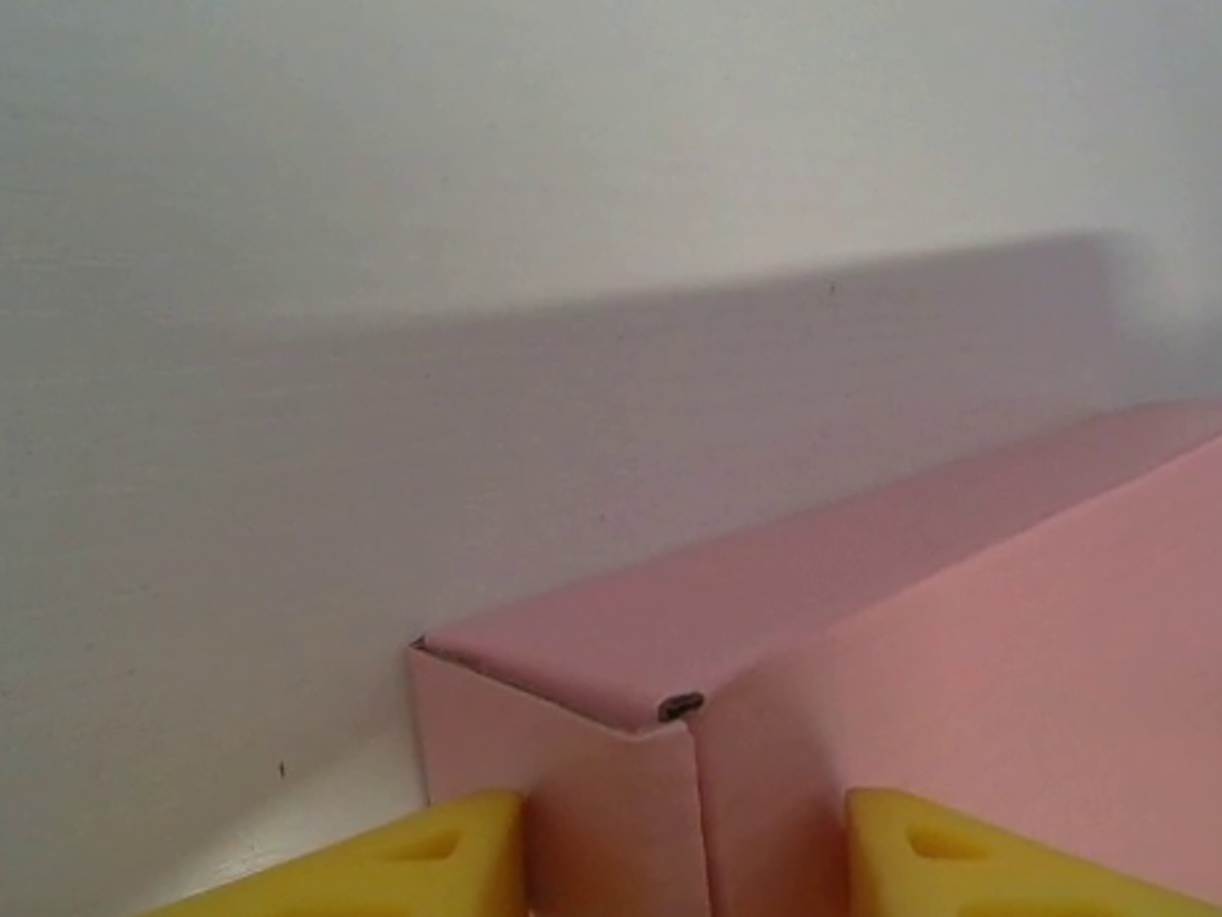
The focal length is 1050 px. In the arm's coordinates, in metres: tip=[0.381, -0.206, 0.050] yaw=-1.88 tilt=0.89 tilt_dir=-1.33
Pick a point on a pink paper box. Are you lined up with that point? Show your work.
Pink paper box: at (1078, 634)
Where the gripper would land if it went straight down: (702, 843)
Offset right in the image ≈ 0.061 m
Offset up in the image ≈ 0.011 m
Image right, in the arm's axes = (cos(yaw), sin(yaw)) = (cos(-1.88), sin(-1.88)) = (-0.304, -0.953)
Image up, in the arm's axes = (-sin(yaw), cos(yaw)) = (0.953, -0.304)
Move = offset right × image right + offset up × image up = 0.061 × (-0.304, -0.953) + 0.011 × (0.953, -0.304) = (-0.008, -0.061) m
Target = tip + move = (0.381, -0.206) + (-0.008, -0.061) = (0.373, -0.267) m
Length of the move = √((-0.008)² + (-0.061)²) = 0.062 m
Lined up (within 0.02 m)? 0.062 ≥ 0.02, so no
